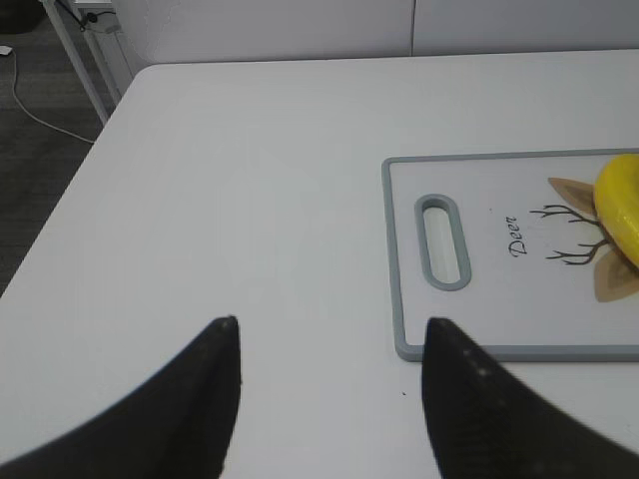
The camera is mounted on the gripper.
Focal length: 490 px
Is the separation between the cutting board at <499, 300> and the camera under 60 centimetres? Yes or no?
Yes.
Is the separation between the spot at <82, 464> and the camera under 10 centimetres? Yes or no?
Yes.
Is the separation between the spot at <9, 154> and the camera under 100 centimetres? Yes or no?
No.
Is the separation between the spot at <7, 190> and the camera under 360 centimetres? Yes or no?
Yes.
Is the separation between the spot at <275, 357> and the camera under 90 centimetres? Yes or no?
Yes.
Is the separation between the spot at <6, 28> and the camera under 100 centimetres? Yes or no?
No.
